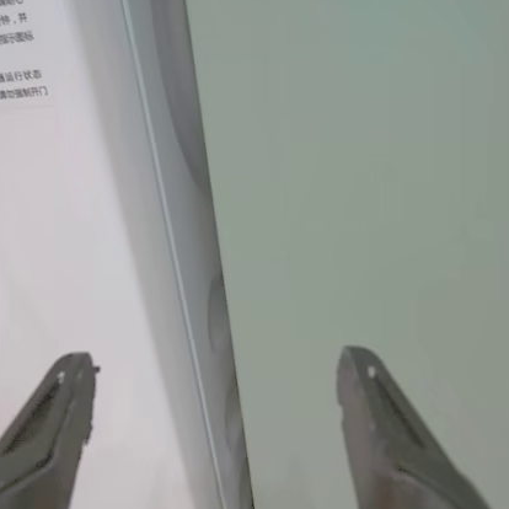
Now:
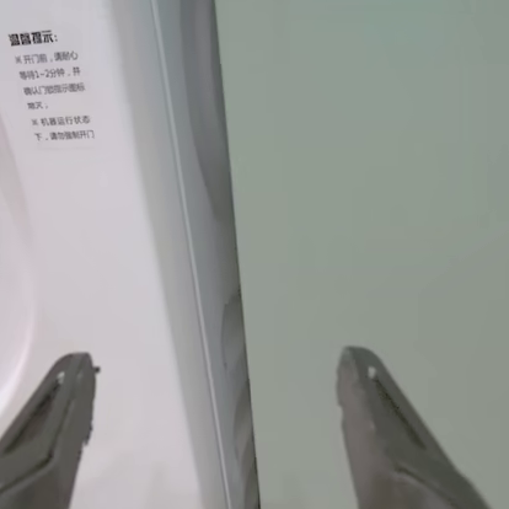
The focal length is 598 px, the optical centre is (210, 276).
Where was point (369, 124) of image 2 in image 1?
[358, 68]
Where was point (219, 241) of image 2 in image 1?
[196, 211]
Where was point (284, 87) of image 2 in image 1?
[259, 27]
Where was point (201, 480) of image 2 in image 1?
[188, 473]
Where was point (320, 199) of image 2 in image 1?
[305, 158]
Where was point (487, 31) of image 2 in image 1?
out of view
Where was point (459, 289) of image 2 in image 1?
[464, 256]
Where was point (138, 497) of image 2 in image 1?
[122, 493]
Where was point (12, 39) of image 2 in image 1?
out of view
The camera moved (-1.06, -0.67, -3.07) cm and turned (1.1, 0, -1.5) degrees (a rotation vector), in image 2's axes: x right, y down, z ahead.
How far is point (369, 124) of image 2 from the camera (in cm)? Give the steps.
In image 1: (358, 68)
Lens distortion: small
Corrected for the turn = (358, 68) rotated by (-1.1, 0, 1.5) degrees = (362, 85)
Parallax in y = 85 − 124 = -39 px
Pixels from centre = 85 − 276 = -191 px
Depth = (focal length × move down − pixels from centre × move ahead) / parallax = (598 × (-0.67) − (-191) × (-3.07)) / (-39) = (-400.66 − 586.37) / (-39) = -987.03 / (-39) = 25.3 cm
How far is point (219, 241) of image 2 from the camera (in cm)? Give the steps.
In image 1: (196, 211)
Lens distortion: small
Corrected for the turn = (196, 211) rotated by (-1.1, 0, 1.5) degrees = (198, 222)
Parallax in x = 198 − 219 = -21 px
Pixels from centre = 198 − 210 = -12 px
Depth = (focal length × move right − pixels from centre × move ahead) / parallax = (598 × (-1.06) − (-12) × (-3.07)) / (-21) = (-633.88 − 36.84) / (-21) = -670.72 / (-21) = 31.9 cm
